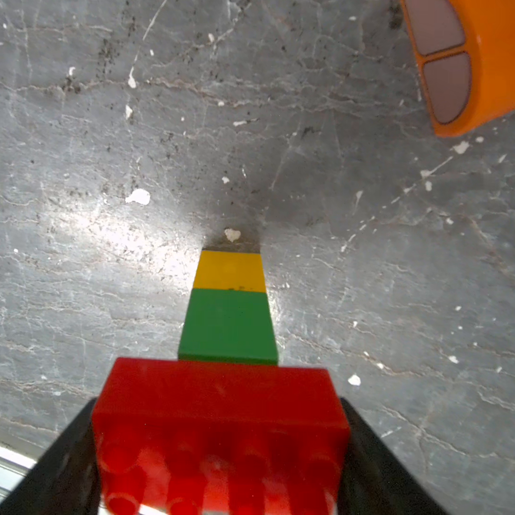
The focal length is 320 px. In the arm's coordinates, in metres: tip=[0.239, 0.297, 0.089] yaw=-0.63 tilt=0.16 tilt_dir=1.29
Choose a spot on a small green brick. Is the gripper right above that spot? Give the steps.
Small green brick: at (226, 332)
Spot straight below the gripper: (223, 413)
Gap right in the image ~ 0.001 m
Gap up in the image ~ 0.013 m
Image right, in the arm's axes = (cos(yaw), sin(yaw)) = (cos(-0.63), sin(-0.63)) = (0.808, -0.589)
Image up, in the arm's axes = (-sin(yaw), cos(yaw)) = (0.589, 0.808)
Move = gap right * image right + gap up * image up = 0.001 * (0.808, -0.589) + 0.013 * (0.589, 0.808) = (0.008, 0.010) m
Target = tip + move = (0.239, 0.297) + (0.008, 0.010) = (0.247, 0.307) m
Distance to move = sqrt(0.008**2 + 0.010**2) = 0.013 m
Lined up (within 0.02 m)? 0.013 < 0.02, so yes
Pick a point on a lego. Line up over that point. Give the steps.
Lego: at (214, 437)
Spot straight below the gripper: (223, 413)
Gap right in the image ~ -0.001 m
Gap up in the image ~ 0.009 m (as if seen from straight overhead; perspective puts the point's pixel below the landing spot)
Image right, in the arm's axes = (cos(yaw), sin(yaw)) = (cos(-0.63), sin(-0.63)) = (0.808, -0.589)
Image up, in the arm's axes = (-sin(yaw), cos(yaw)) = (0.589, 0.808)
Move = gap right * image right + gap up * image up = -0.001 * (0.808, -0.589) + 0.009 * (0.589, 0.808) = (0.004, 0.008) m
Target = tip + move = (0.239, 0.297) + (0.004, 0.008) = (0.243, 0.305) m
Distance to move = sqrt(0.004**2 + 0.008**2) = 0.009 m
Lined up before the move (within 0.02 m)? 0.009 < 0.02, so yes
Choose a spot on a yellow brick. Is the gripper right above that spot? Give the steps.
Yellow brick: at (226, 271)
Spot straight below the gripper: (223, 413)
Gap right in the image ~ -0.002 m
Gap up in the image ~ 0.016 m
Image right, in the arm's axes = (cos(yaw), sin(yaw)) = (cos(-0.63), sin(-0.63)) = (0.808, -0.589)
Image up, in the arm's axes = (-sin(yaw), cos(yaw)) = (0.589, 0.808)
Move = gap right * image right + gap up * image up = -0.002 * (0.808, -0.589) + 0.016 * (0.589, 0.808) = (0.008, 0.014) m
Target = tip + move = (0.239, 0.297) + (0.008, 0.014) = (0.247, 0.311) m
Distance to move = sqrt(0.008**2 + 0.014**2) = 0.016 m
Lined up (within 0.02 m)? 0.016 < 0.02, so yes
